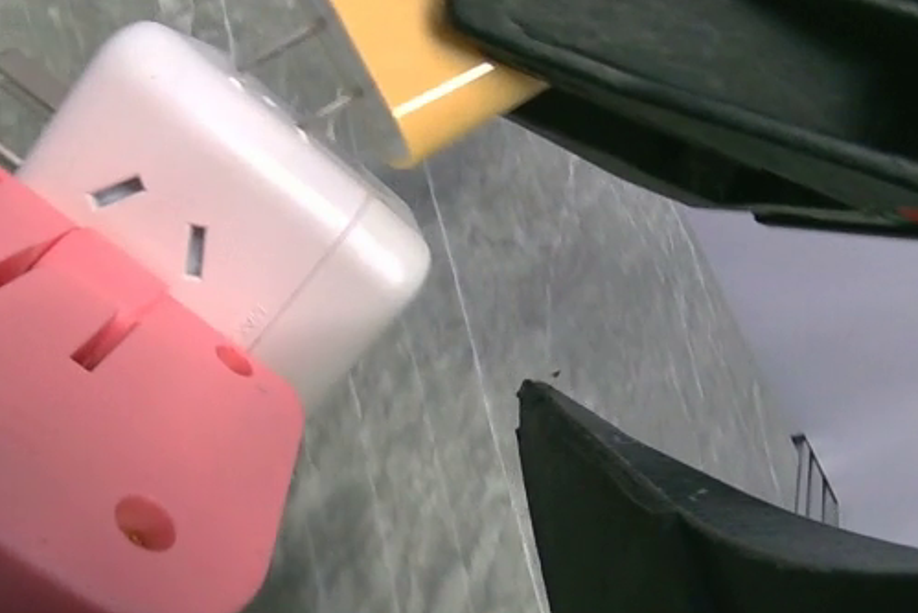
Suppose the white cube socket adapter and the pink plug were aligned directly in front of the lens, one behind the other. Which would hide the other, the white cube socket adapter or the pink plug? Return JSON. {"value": "the pink plug"}
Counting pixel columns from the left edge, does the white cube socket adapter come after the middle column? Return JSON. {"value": "no"}
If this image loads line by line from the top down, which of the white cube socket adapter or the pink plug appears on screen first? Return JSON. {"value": "the white cube socket adapter"}
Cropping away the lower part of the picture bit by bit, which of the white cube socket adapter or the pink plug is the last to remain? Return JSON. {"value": "the white cube socket adapter"}
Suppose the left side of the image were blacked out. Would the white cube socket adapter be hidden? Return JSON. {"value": "yes"}
